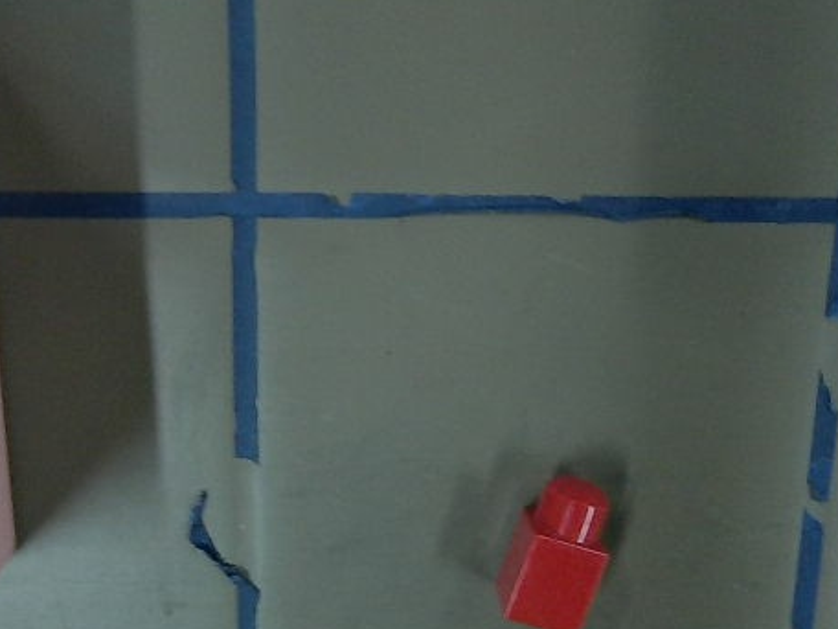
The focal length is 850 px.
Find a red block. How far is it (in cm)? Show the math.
Location: (555, 561)
Edges: (532, 624), (588, 482)
Apparent size = sqrt((588 - 532)^2 + (624 - 482)^2) = 153 px
Real size ≈ 6.0 cm
Distance = focal length * real size / apparent size = 850 * 6.0 / 153 = 33.3 cm
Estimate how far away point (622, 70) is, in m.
0.32
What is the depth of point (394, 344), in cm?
34.4
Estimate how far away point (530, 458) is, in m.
0.35
